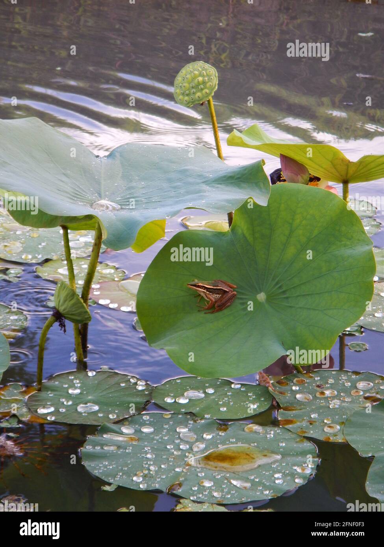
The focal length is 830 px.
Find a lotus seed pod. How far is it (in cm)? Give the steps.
Position in the image: (195, 84)
Edge pixels: (177, 102), (212, 67)
Apparent size = √((212 - 177)² + (102 - 67)²) = 49 px
Actual size ≈ 6.5 cm
Distance from the camera = focal length × actual size / apparent size = 830 × 6.5 / 49 = 110.1 cm
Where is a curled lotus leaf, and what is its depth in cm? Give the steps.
Position in the image: (71, 304)
Edge pixels: (56, 287), (85, 322)
Apparent size = √((85 - 56)² + (322 - 287)²) = 45 px
Actual size ≈ 5.3 cm
Distance from the camera = focal length × actual size / apparent size = 830 × 5.3 / 45 = 97.8 cm
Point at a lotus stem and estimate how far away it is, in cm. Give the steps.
Position in the image: (74, 287)
Edge pixels: (65, 226), (80, 363)
Apparent size = √((80 - 65)² + (363 - 226)²) = 138 px
Actual size ≈ 17.4 cm
Distance from the camera = focal length × actual size / apparent size = 830 × 17.4 / 138 = 104.7 cm
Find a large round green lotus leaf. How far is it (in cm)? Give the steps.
Position in the image: (200, 458)
Edge pixels: (81, 450), (315, 466)
Apparent size = √((315 - 81)² + (466 - 450)²) = 235 px
Actual size ≈ 25.0 cm
Distance from the camera = focal length × actual size / apparent size = 830 × 25.0 / 235 = 88.3 cm
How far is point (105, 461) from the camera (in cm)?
88.1
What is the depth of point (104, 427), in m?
0.923
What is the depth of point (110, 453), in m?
0.888
